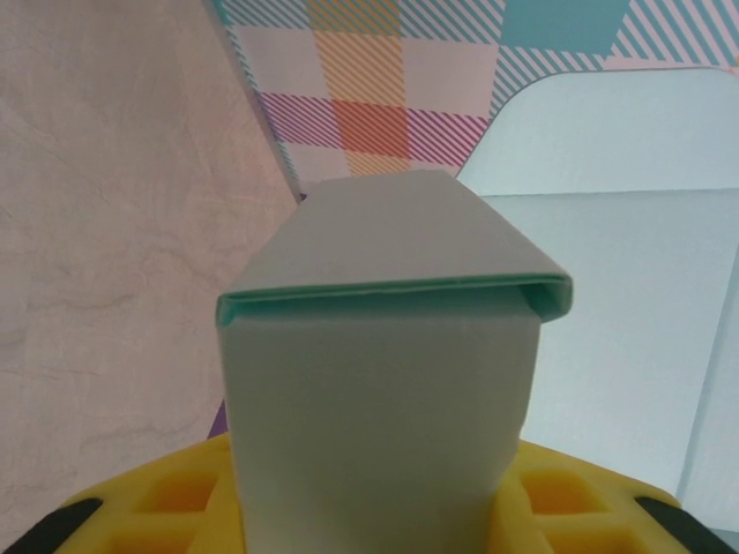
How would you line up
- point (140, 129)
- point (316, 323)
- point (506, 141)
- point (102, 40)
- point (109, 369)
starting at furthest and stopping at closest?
point (109, 369) → point (140, 129) → point (102, 40) → point (506, 141) → point (316, 323)

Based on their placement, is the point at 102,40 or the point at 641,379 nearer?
the point at 641,379

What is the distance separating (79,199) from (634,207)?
33.8 centimetres

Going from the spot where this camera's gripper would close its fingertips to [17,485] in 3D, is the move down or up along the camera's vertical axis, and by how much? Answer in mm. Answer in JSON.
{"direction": "down", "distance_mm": 113}

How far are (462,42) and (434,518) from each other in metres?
0.42

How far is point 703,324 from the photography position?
17.0 centimetres

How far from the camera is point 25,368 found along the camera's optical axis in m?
0.31

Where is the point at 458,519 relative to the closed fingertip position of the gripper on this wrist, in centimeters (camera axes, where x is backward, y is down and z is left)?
(2.7, 0.0, -1.3)

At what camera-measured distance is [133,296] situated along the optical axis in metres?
0.39

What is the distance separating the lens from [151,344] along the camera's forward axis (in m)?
0.43

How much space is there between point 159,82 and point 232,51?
0.408ft

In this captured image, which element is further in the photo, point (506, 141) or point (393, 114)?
point (393, 114)

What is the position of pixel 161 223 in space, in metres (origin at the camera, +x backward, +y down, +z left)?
(-0.404, -0.049, 0.181)

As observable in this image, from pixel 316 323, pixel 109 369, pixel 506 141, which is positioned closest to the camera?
pixel 316 323

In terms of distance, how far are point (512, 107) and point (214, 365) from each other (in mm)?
479

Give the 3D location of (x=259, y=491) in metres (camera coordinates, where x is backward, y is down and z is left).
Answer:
(-0.062, 0.029, 0.014)

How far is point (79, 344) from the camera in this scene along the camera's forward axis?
13.58 inches

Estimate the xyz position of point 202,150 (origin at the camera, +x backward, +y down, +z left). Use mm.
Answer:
(-438, -124, 155)

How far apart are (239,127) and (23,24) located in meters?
0.24

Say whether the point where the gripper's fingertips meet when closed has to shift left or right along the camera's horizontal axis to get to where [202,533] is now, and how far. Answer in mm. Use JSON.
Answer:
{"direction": "left", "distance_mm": 20}

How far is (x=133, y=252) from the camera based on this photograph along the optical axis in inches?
14.91

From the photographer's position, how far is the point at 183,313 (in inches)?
18.34

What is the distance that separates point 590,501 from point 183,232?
0.43 meters

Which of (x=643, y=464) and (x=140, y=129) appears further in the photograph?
(x=140, y=129)

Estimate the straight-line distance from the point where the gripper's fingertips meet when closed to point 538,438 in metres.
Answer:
0.11

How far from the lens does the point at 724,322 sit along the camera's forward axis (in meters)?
0.17

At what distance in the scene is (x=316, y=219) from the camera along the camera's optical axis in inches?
3.35
